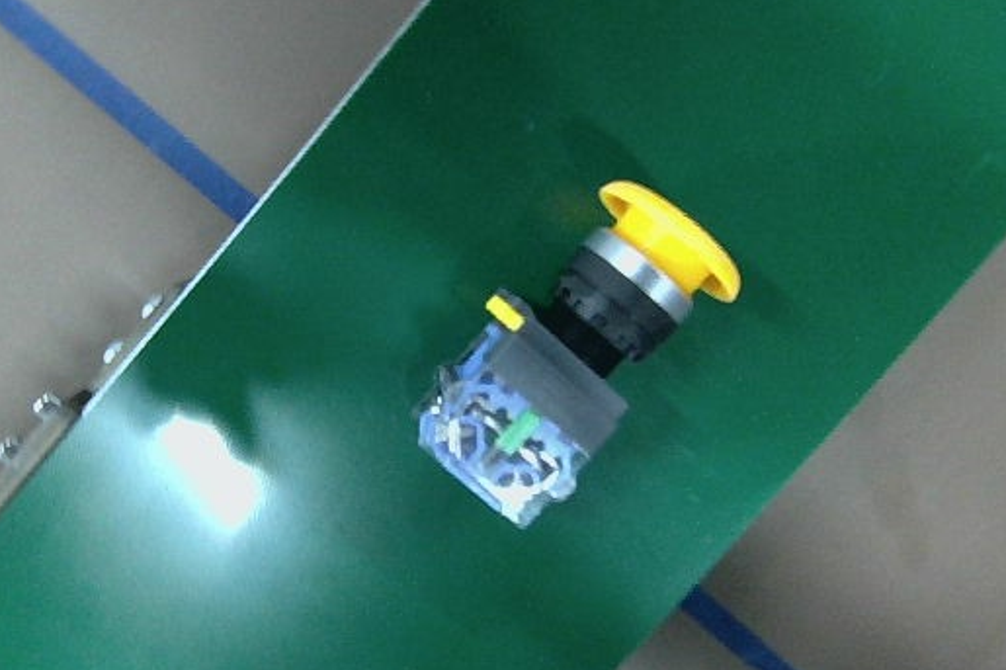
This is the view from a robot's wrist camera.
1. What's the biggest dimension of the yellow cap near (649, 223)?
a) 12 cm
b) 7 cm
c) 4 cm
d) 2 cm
c)
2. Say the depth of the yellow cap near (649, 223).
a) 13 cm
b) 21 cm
b)
